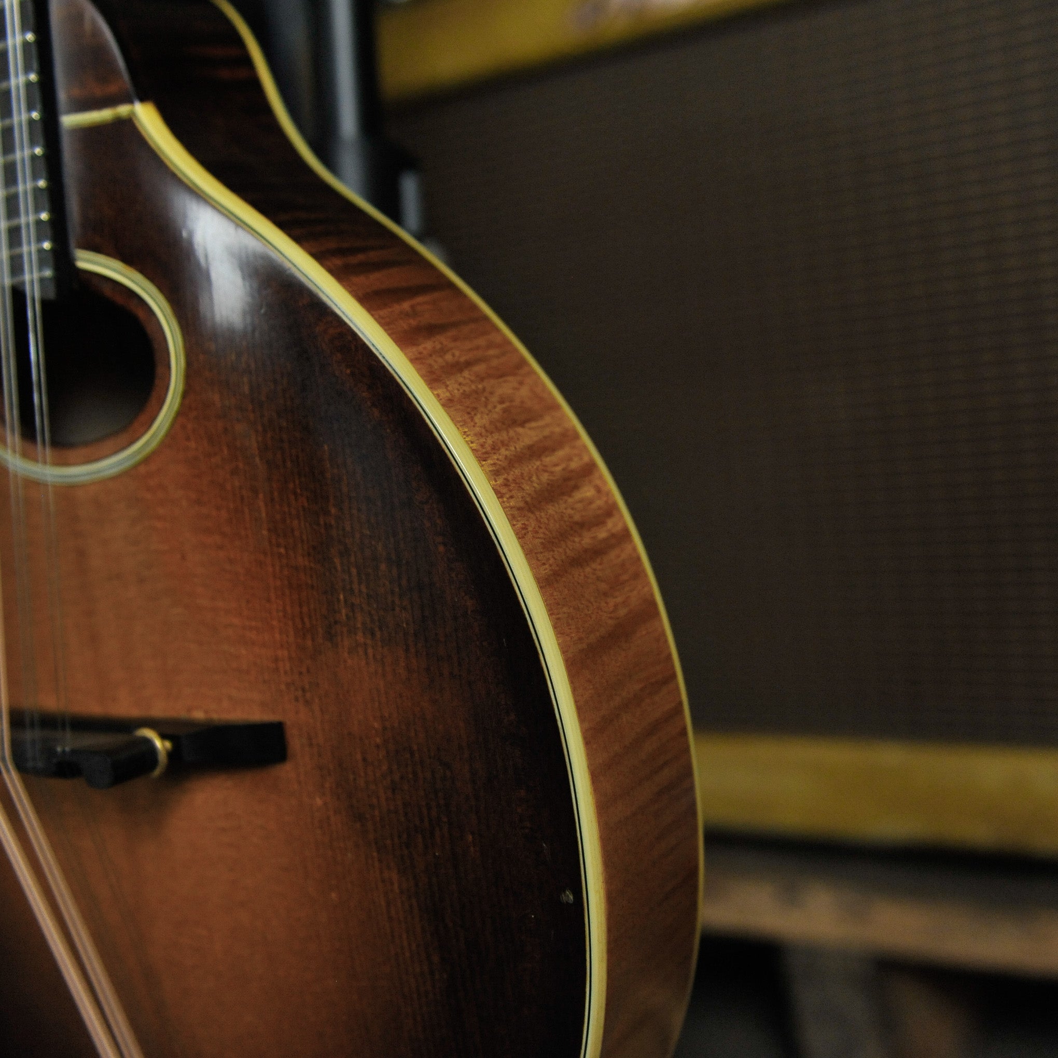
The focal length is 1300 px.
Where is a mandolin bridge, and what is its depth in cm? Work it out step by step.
Location: (138, 746)
Endpoints: (11, 746), (286, 746)
Size in the image = 286 - 11 = 275 px
Actual size: about 6.6 cm
Depth = focal length * actual size / size in the image = 1300 * 6.6 / 275 = 31.2 cm
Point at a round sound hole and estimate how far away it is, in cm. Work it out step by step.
Location: (85, 368)
Endpoints: (81, 444), (85, 283)
Size in the image = sqrt((85 - 81)^2 + (444 - 283)^2) = 161 px
Actual size: about 4.3 cm
Depth = focal length * actual size / size in the image = 1300 * 4.3 / 161 = 34.7 cm
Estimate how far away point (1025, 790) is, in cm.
38.8
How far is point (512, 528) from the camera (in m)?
0.29
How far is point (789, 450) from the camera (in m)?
0.41
